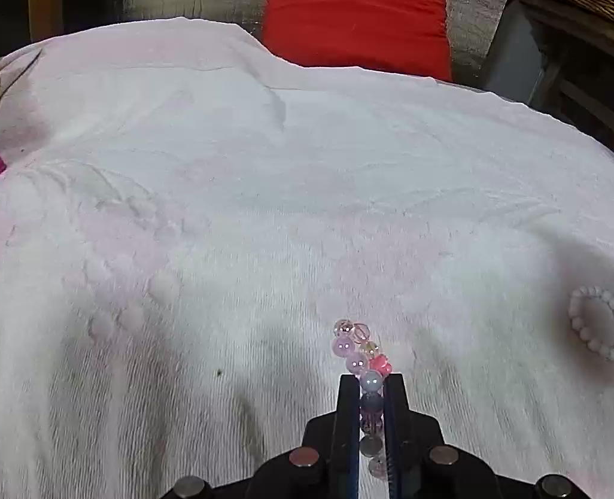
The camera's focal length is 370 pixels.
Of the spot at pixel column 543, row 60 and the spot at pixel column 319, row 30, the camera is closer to the spot at pixel column 319, row 30.
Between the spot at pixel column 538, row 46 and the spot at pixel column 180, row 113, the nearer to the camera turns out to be the spot at pixel column 180, row 113.
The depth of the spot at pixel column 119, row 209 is 0.248m.
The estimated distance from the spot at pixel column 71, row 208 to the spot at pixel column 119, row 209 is 0.046m.
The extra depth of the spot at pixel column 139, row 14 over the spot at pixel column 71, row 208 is 0.480m.
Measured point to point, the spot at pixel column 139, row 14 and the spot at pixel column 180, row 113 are 0.639m apart.
